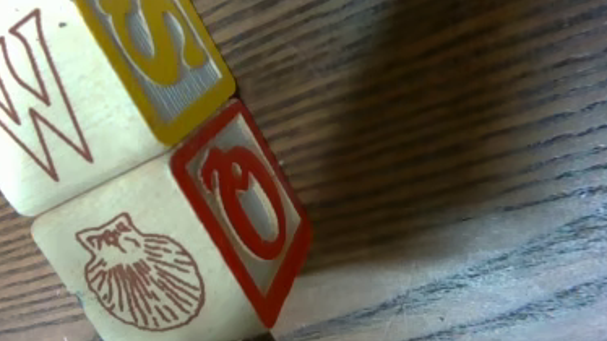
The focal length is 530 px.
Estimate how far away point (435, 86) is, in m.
0.083
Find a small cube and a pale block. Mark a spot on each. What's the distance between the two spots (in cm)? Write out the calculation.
Small cube: at (174, 249), depth ~ 7.7 cm
Pale block: at (70, 106), depth ~ 7.2 cm
Gap in the image plane ~ 2.5 cm
Depth gap = 7.7 - 7.2 = 0.5 cm
Total distance = sqrt(gap in the image plane**2 + depth gap**2) = sqrt(2.5**2 + 0.5**2) = 2.5 cm
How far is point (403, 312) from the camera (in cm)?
10.1
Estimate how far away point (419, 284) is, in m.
0.098
